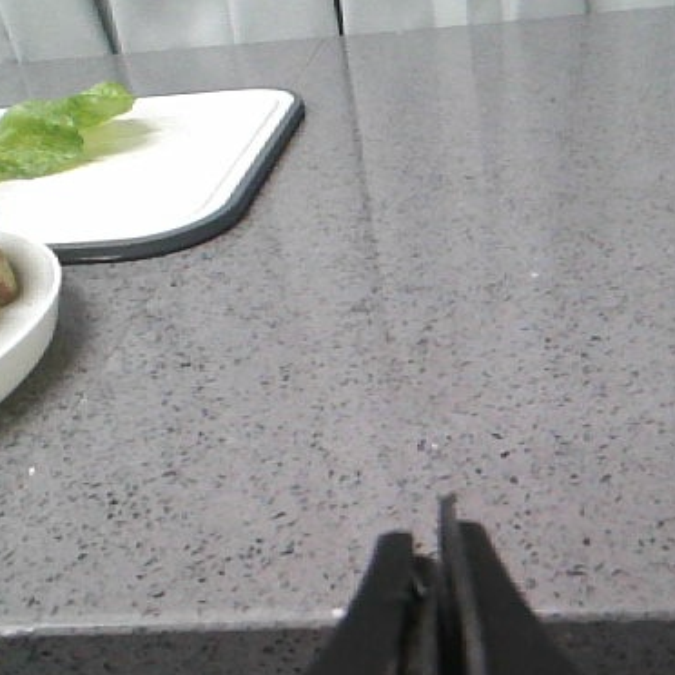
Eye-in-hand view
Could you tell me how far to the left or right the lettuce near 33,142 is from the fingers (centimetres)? left: 21.1
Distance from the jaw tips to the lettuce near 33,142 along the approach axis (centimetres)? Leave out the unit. 39.0
